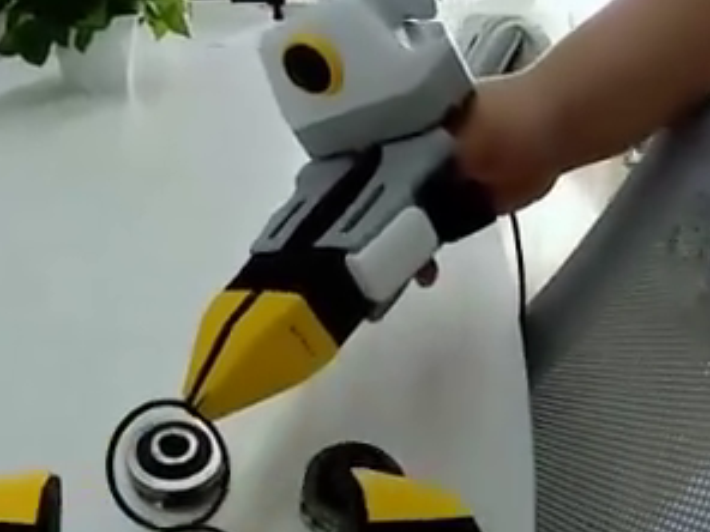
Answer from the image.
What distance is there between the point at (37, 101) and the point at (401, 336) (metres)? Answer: 0.714 m
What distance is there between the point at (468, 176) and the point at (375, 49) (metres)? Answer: 0.070 m
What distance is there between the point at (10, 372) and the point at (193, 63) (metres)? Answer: 0.860 m
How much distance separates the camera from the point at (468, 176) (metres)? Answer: 0.219 m
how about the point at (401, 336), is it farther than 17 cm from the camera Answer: yes
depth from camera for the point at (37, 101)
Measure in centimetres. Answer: 66.8 cm
